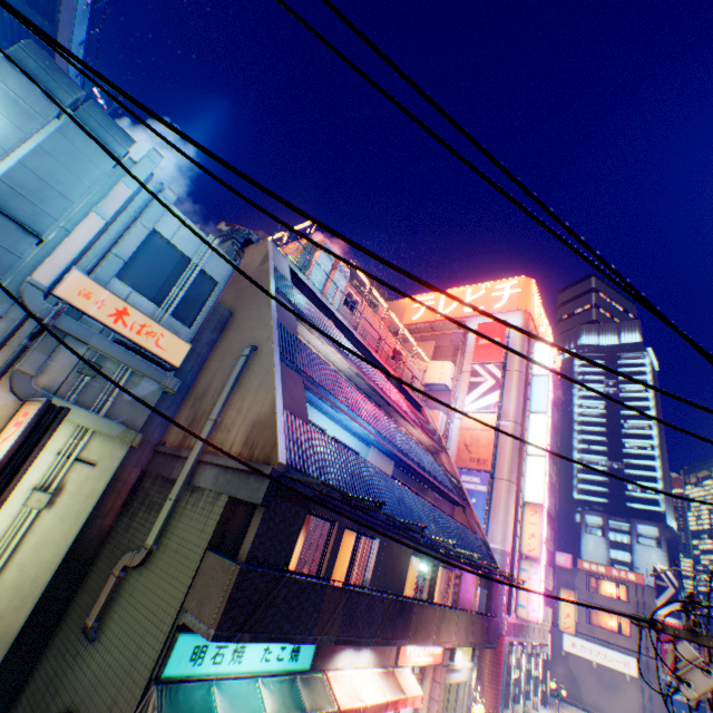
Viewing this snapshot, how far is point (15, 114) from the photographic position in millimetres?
6504

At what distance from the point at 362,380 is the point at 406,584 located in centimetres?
902

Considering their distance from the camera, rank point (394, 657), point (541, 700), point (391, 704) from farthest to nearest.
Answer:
point (541, 700), point (394, 657), point (391, 704)

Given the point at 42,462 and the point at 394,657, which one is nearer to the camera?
the point at 42,462

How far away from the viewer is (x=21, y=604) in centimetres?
652

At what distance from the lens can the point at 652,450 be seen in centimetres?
6462

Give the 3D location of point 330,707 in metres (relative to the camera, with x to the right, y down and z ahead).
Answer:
(-0.66, 8.85, 8.98)

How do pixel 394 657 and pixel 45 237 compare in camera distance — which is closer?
pixel 45 237

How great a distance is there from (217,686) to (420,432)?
1601 cm

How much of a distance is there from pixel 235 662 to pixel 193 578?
2.25 m

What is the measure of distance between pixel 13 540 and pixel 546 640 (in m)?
38.7

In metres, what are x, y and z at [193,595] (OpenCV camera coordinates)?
(-3.24, 4.74, 7.08)

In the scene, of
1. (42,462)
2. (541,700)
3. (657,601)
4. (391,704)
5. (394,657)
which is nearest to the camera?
(42,462)

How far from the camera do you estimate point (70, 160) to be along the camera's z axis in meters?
7.12

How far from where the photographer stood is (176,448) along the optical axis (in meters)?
10.1

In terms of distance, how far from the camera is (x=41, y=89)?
3643 millimetres

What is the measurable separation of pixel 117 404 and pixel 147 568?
3836 mm

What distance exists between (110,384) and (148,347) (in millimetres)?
1104

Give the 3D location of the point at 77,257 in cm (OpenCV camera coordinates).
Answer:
(-574, -203, 733)

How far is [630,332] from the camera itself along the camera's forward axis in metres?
77.9

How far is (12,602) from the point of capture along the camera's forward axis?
6.43 meters

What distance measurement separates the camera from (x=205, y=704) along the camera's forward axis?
6902 millimetres

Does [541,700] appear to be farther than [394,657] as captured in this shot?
Yes
